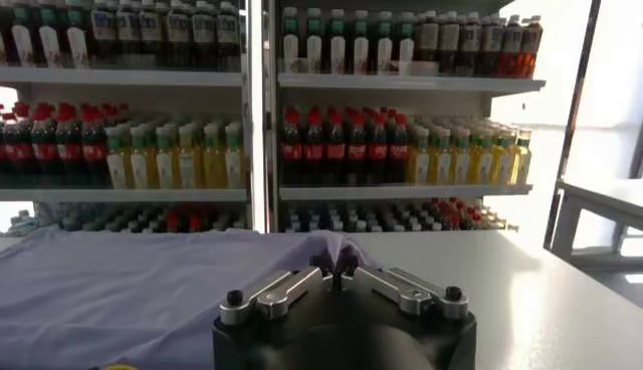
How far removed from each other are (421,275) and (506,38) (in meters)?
0.98

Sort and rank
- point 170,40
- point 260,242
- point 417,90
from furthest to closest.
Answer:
point 417,90
point 170,40
point 260,242

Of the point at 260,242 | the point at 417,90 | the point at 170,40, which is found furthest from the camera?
the point at 417,90

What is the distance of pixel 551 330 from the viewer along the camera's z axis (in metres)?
0.35

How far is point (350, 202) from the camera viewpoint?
133.7 centimetres

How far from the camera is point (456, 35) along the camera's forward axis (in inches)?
41.47

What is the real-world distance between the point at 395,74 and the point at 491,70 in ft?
1.10

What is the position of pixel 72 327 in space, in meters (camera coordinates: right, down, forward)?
(-0.251, 0.137, 0.328)

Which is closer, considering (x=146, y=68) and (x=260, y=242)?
(x=260, y=242)

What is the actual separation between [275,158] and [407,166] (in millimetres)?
450

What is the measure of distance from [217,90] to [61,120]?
53.6cm

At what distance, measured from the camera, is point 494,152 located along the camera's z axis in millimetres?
1128

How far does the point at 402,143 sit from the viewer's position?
3.577 ft

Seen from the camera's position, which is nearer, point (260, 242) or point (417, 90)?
point (260, 242)

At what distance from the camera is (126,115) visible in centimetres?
120.2

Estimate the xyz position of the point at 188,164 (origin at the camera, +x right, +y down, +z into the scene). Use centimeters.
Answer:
(-43.4, -7.8, 105.2)

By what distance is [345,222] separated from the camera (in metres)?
1.21

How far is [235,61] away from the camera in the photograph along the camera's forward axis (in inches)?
40.41

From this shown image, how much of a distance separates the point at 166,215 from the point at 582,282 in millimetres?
1153

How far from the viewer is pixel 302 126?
1076mm

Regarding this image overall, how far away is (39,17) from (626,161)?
2.71 m

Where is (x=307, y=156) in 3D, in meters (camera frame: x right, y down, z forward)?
(-0.056, -0.105, 1.081)
